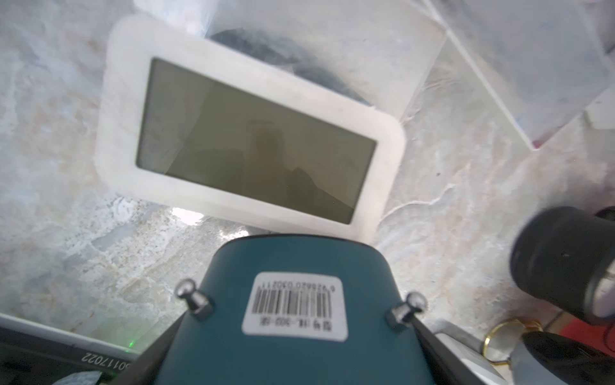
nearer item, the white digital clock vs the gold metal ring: the white digital clock
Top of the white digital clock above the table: 0.05 m
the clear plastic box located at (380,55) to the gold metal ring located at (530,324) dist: 0.30 m
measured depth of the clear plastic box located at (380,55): 0.14 m
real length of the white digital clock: 0.14 m
